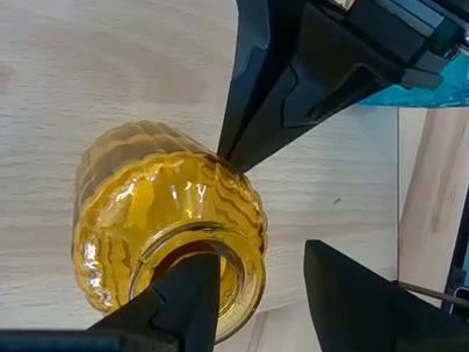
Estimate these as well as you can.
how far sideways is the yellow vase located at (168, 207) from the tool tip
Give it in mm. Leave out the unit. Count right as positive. -29
